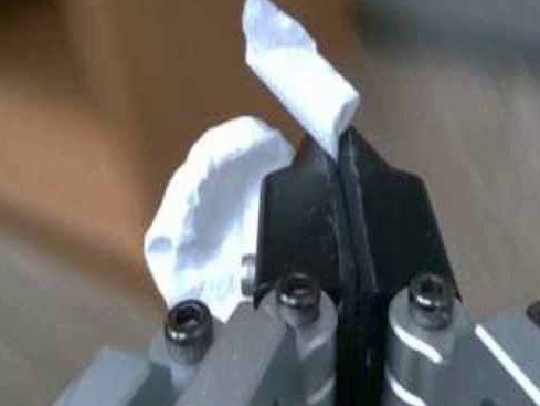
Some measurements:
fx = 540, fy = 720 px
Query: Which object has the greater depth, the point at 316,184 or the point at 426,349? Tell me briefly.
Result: My answer is the point at 316,184.
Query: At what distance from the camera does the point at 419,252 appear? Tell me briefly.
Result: Its depth is about 105 mm.
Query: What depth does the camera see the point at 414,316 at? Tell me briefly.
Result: 90 mm.
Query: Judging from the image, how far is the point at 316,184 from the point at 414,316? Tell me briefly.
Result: 37 mm or so.
